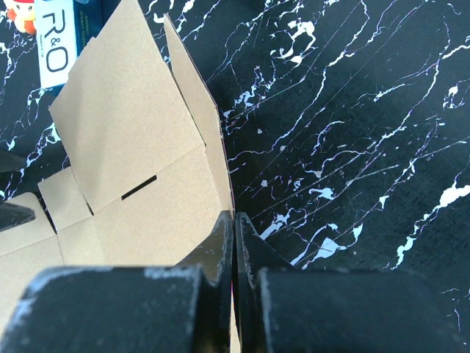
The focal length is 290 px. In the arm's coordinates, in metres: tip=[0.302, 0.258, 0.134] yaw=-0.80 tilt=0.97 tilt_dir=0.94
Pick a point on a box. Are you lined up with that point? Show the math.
Box: pixel (144, 191)
Going straight down, the gripper lands at: (267, 210)
Error right in the picture ≈ -0.108 m
Error up in the picture ≈ 0.018 m
Picture right, in the arm's axes = (cos(yaw), sin(yaw)) = (cos(-0.80), sin(-0.80)) = (0.697, -0.717)
Picture up, in the arm's axes = (-sin(yaw), cos(yaw)) = (0.717, 0.697)
Move = error right × picture right + error up × picture up = -0.108 × (0.697, -0.717) + 0.018 × (0.717, 0.697) = (-0.062, 0.090) m
New position = tip + move = (0.302, 0.258) + (-0.062, 0.090) = (0.240, 0.348) m
Length of the move = √((-0.062)² + 0.090²) = 0.109 m
Lined up (within 0.02 m)? 0.109 ≥ 0.02, so no
